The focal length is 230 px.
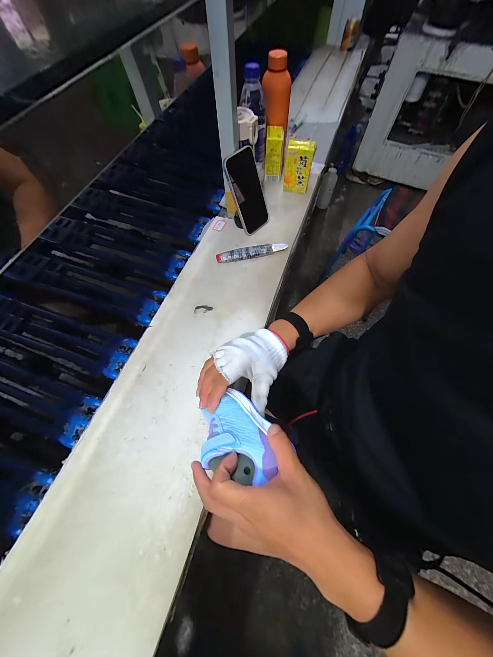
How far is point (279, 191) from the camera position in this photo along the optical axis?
0.647 m

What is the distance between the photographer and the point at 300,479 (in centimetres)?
24.9

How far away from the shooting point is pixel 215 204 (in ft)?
2.427

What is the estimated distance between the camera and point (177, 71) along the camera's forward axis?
0.514m

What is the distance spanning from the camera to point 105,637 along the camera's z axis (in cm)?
28.9

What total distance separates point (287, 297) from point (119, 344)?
0.964 m

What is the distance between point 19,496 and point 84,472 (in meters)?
0.166

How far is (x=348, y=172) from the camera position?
1.720 m

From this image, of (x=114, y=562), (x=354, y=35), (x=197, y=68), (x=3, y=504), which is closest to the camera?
(x=114, y=562)

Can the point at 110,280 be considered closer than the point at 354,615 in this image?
No

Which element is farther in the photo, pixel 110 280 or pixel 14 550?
pixel 110 280

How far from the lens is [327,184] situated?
4.950 ft

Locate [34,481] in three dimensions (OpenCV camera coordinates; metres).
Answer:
(-0.380, 0.275, 0.426)

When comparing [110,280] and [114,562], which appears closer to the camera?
[114,562]

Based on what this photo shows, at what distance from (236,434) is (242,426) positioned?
0.014 m

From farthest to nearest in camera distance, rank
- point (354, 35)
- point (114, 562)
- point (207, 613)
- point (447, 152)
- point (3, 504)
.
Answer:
point (447, 152) > point (354, 35) > point (207, 613) > point (3, 504) > point (114, 562)

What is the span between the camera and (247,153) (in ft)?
1.601

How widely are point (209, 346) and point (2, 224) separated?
2.191 feet

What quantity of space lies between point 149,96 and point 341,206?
152.8cm

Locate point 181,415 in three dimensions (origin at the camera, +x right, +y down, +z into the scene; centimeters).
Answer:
(-11.2, 15.0, 40.5)

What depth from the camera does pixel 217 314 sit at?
48.7cm

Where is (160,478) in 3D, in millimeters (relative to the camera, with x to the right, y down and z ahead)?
(-132, 232, 363)

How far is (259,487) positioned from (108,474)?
26.6cm
